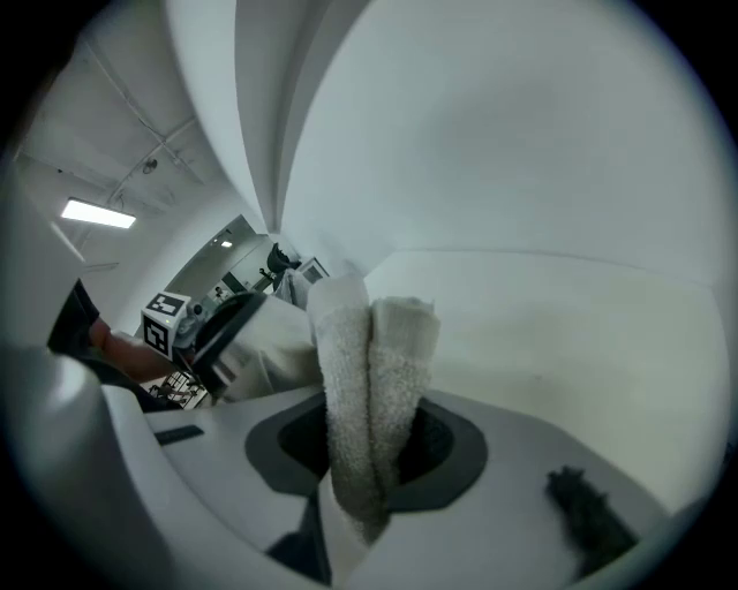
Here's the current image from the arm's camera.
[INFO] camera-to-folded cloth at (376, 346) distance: 0.076 m
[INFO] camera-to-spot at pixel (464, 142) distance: 0.206 m
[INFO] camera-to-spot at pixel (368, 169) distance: 0.411 m
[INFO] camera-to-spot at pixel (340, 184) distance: 0.557 m
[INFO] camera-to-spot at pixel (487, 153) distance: 0.195 m
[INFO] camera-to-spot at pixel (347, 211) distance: 0.664 m
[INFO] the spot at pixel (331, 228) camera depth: 0.937 m
